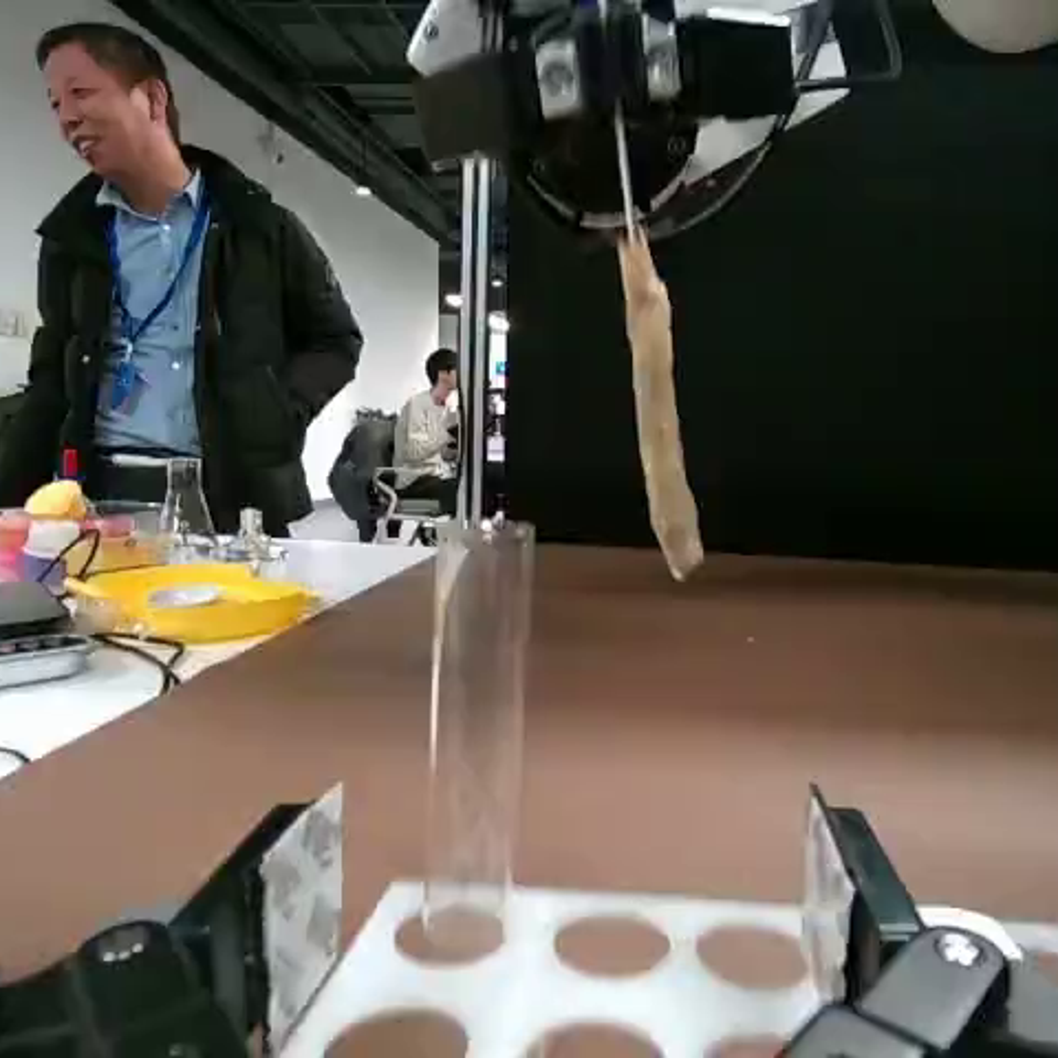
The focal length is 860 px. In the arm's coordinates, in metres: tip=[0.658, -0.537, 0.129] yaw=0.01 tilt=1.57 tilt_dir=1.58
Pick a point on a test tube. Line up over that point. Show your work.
Test tube: pixel (486, 560)
Spot straight below the gripper: (570, 974)
Error right in the picture ≈ -0.020 m
Error up in the picture ≈ 0.022 m
Picture right, in the arm's axes = (cos(yaw), sin(yaw)) = (cos(0.01), sin(0.01)) = (1.000, 0.010)
Picture up, in the arm's axes = (-sin(yaw), cos(yaw)) = (-0.010, 1.000)
Move = error right · picture right + error up · picture up = -0.020 · (1.000, 0.010) + 0.022 · (-0.010, 1.000) = (-0.020, 0.022) m
New position = tip + move = (0.658, -0.537) + (-0.020, 0.022) = (0.638, -0.515) m
Length of the move = √((-0.020)² + 0.022²) = 0.030 m
Lined up before moving (within 0.02 m)? 0.030 ≥ 0.02, so no
